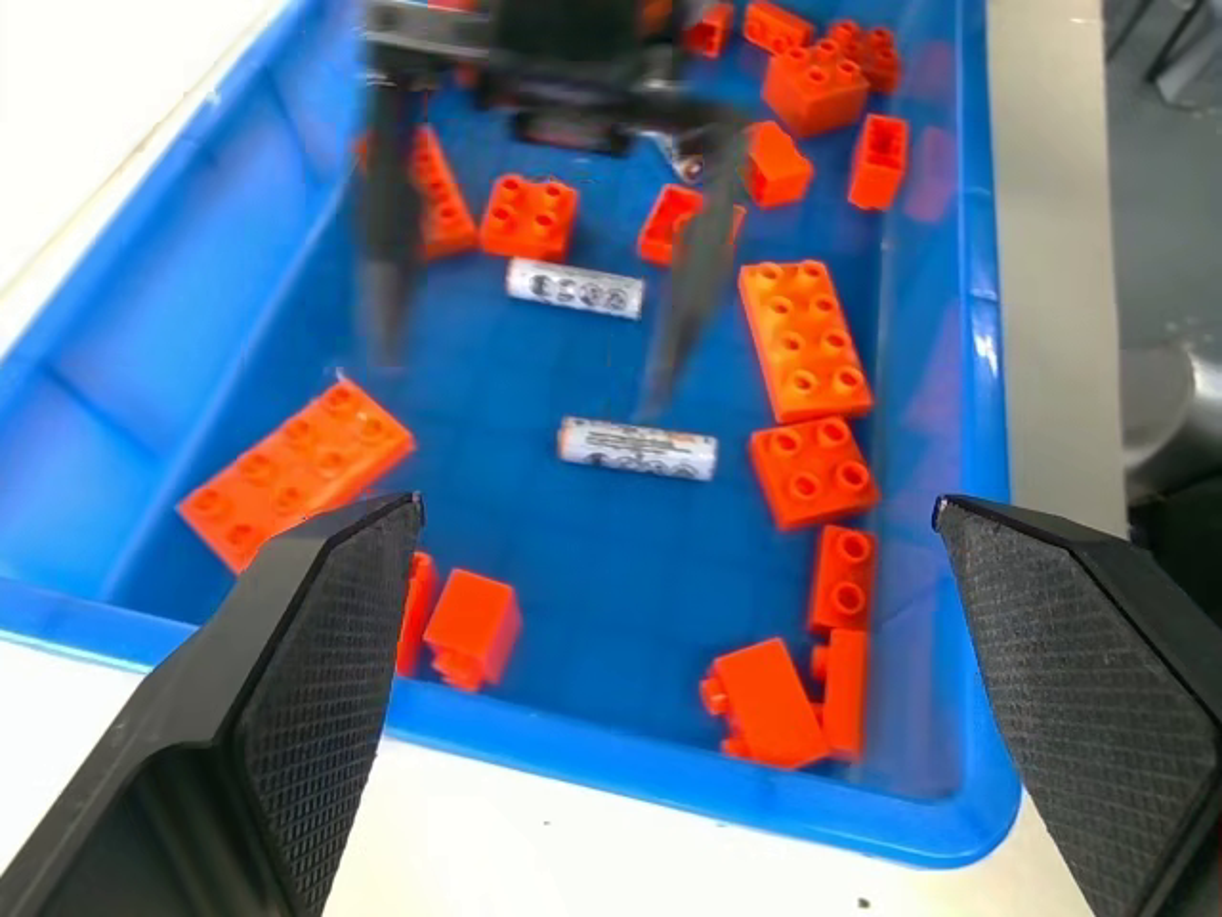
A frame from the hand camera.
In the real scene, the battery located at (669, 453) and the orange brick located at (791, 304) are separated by 6.8 cm, point to point.
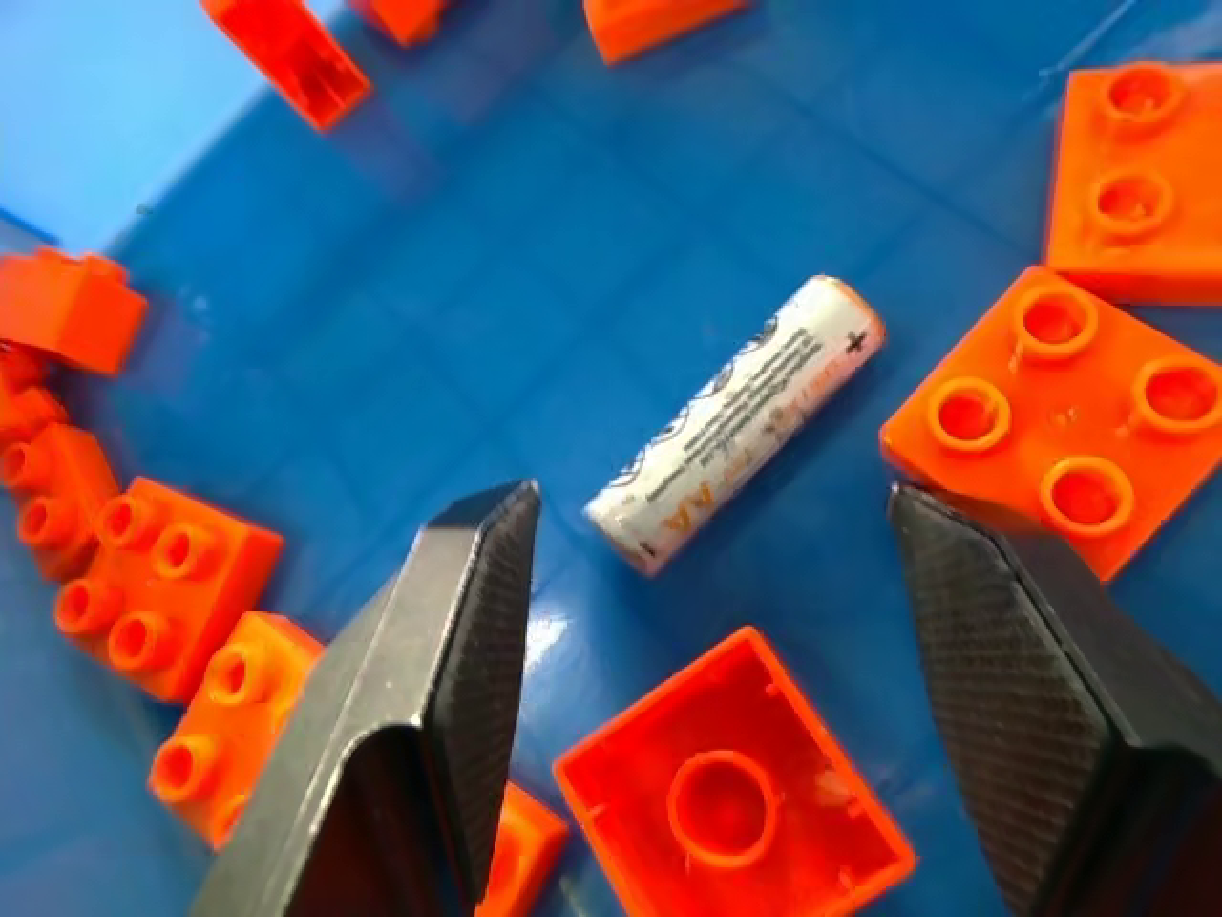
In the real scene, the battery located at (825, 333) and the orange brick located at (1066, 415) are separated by 3.4 cm, point to point.
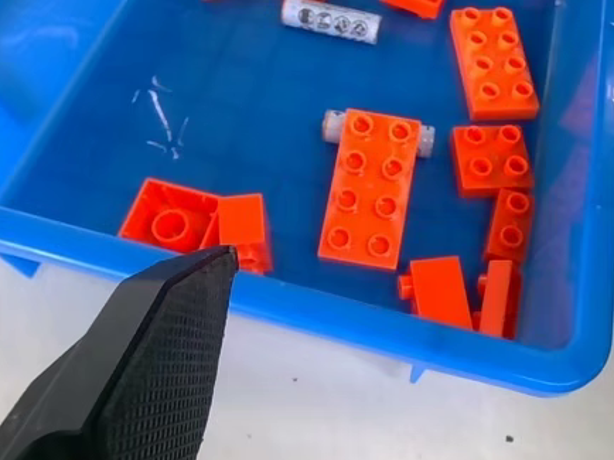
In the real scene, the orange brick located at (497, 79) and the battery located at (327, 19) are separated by 8.1 cm, point to point.
